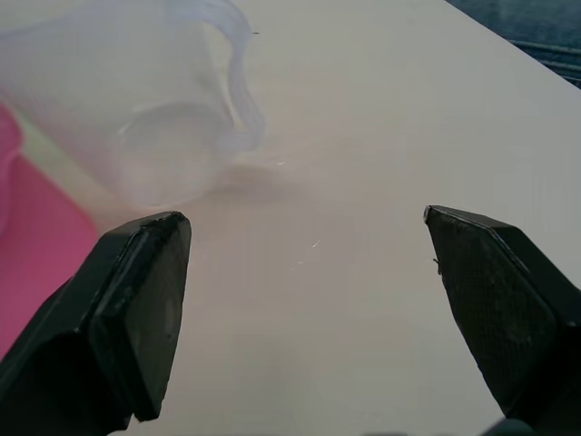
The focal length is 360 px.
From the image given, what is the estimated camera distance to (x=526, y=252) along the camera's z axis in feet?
0.22

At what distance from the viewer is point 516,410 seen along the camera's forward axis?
65mm

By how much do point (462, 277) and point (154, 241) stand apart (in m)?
0.07

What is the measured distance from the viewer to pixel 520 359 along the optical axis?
63 millimetres

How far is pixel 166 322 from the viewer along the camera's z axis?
72 mm

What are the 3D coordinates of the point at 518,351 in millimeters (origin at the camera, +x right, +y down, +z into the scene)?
(41, 24, 63)

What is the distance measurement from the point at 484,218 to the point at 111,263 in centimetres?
7.9

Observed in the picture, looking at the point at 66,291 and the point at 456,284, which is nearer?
the point at 66,291

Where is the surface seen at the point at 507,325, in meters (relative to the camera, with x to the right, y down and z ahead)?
(0.040, 0.020, 0.065)

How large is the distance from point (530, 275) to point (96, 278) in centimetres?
7.5

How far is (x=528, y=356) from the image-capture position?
0.201 feet

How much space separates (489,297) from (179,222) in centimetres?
6.9

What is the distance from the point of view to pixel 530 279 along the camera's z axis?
0.199 feet

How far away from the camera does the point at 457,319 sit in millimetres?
85

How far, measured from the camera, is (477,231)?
0.244ft
